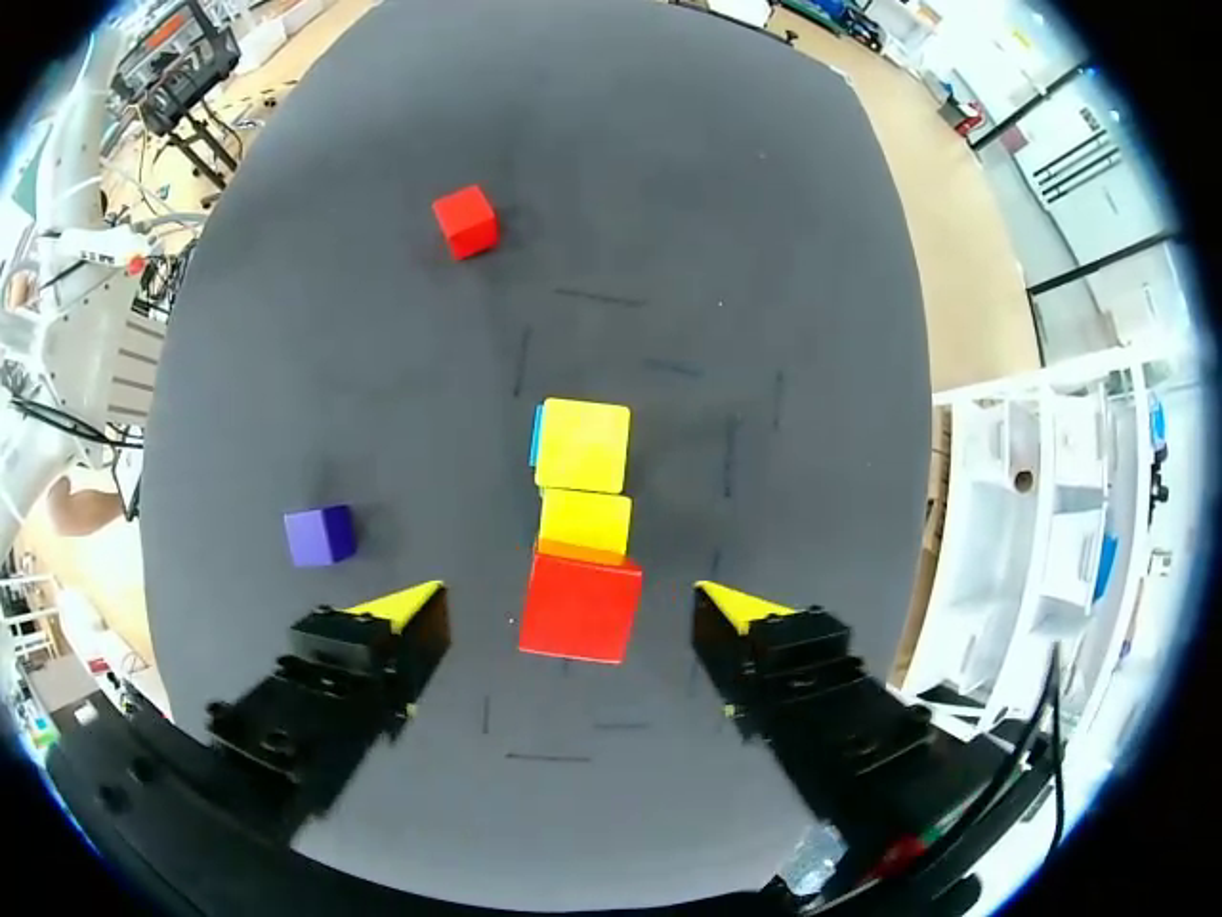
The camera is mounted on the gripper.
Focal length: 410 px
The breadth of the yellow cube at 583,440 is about 3.0 cm.
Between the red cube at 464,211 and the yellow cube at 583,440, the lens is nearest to the yellow cube.
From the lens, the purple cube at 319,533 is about 17.8 cm away.
